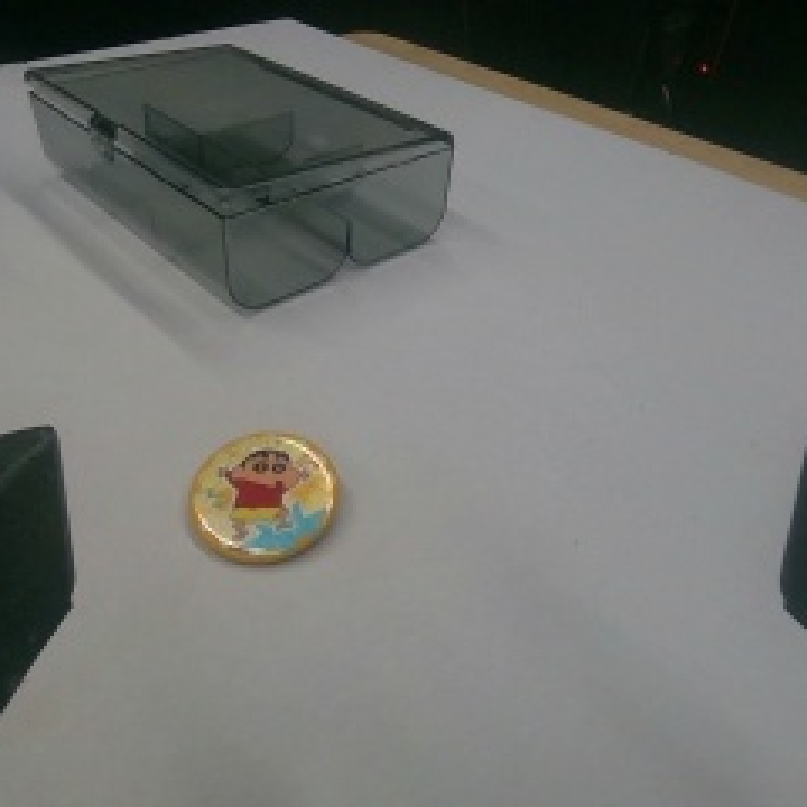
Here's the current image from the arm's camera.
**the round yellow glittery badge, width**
42 millimetres

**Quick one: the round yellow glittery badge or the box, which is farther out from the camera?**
The box

